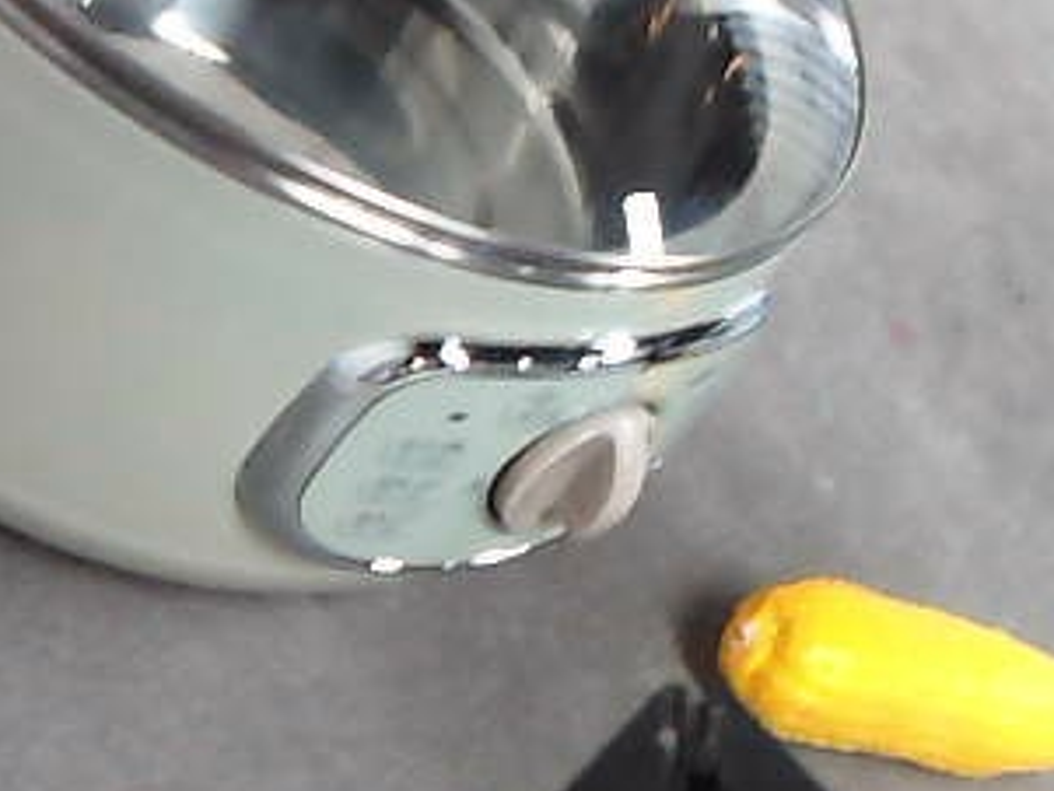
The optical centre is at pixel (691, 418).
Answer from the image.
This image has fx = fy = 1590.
What is the position of the knob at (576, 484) expressed in the camera frame? Axes: x forward, y right, z down. Answer in centimeters.
(33.5, -2.4, 1.4)
Express the location of the corn relative to the camera as a 3D vector in centimeters, with the axes being x forward, y right, z down.
(42.4, 4.0, 6.5)
